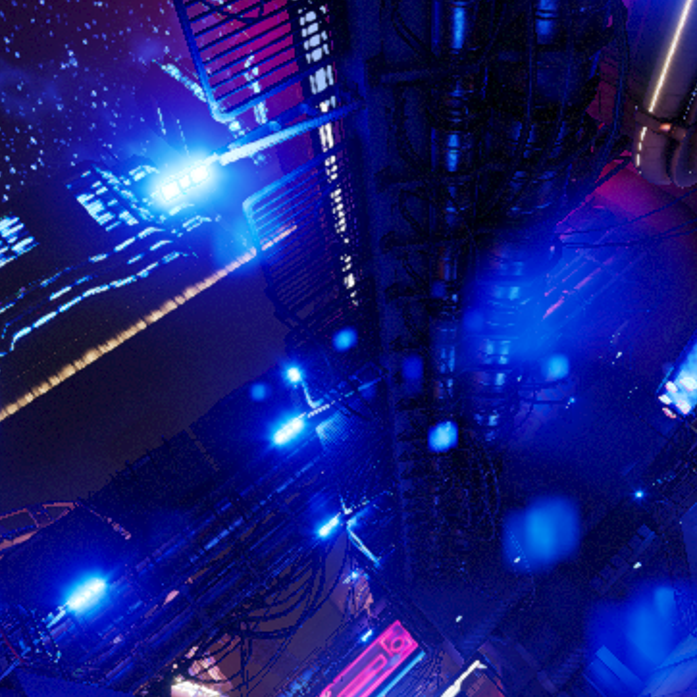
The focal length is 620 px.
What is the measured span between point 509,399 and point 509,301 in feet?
16.5

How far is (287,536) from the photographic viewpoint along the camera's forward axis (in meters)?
25.4

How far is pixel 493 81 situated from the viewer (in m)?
9.96

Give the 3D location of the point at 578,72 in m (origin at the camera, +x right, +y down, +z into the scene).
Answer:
(3.51, -4.14, 9.34)

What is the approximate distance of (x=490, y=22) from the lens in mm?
8711

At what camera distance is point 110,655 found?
79.6 ft

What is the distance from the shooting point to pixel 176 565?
25374 millimetres

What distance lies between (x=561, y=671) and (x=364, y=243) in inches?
1167

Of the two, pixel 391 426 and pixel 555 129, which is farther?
pixel 391 426

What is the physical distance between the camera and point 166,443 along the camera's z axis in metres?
22.9

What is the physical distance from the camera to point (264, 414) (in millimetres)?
26553

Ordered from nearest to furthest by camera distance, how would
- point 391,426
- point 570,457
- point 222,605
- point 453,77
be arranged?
point 453,77 → point 391,426 → point 222,605 → point 570,457

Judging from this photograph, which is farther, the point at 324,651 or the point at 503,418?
the point at 324,651

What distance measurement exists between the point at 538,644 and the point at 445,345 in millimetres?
25886

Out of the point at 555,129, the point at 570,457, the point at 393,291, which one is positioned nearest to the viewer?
the point at 555,129

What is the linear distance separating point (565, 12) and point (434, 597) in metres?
31.7

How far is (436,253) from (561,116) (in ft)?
11.0

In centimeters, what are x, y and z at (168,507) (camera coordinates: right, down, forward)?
(-741, 671, 2586)

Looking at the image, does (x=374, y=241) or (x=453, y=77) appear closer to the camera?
(x=453, y=77)

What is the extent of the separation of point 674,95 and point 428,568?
82.5 feet

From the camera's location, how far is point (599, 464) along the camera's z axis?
3728 cm

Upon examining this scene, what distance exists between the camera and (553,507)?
36.7m

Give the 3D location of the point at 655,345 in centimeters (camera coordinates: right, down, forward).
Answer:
(1895, -8, 3674)
